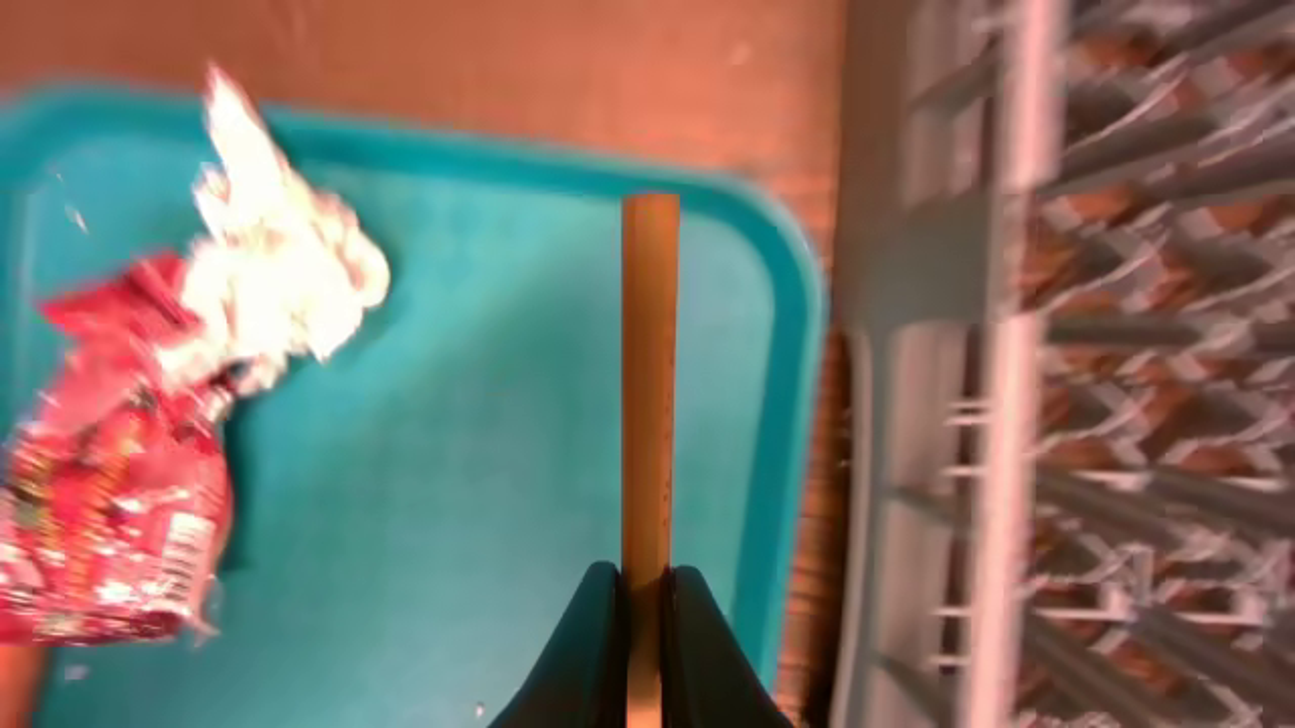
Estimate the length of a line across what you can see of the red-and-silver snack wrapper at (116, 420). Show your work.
Physical size ~ 12.3 cm
Endpoints: (116, 276), (116, 640)
Size in the image = 640 - 276 = 364 px
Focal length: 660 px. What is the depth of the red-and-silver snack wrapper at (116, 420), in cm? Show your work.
Depth = focal length * physical size / size in the image = 660 * 12.3 / 364 = 22.3 cm
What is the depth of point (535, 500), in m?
0.25
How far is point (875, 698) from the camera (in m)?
0.20
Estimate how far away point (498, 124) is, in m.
0.24
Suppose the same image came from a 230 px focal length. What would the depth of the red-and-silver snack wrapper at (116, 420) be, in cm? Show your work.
Depth = focal length * physical size / size in the image = 230 * 12.3 / 364 = 7.8 cm
